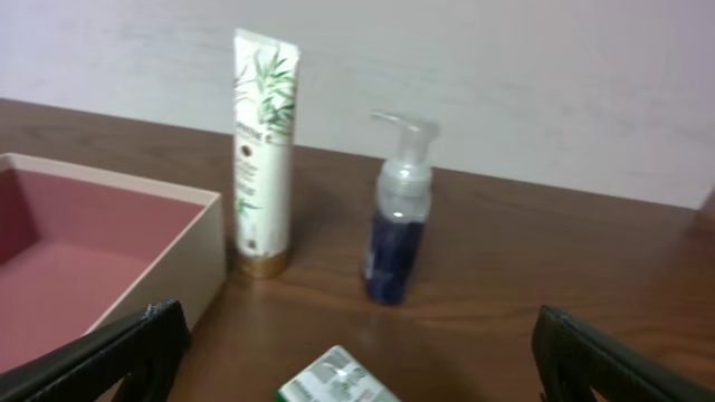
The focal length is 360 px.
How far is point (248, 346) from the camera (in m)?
0.280
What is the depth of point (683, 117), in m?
0.529
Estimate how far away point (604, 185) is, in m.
0.599
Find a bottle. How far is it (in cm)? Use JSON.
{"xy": [403, 197], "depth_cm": 28.4}
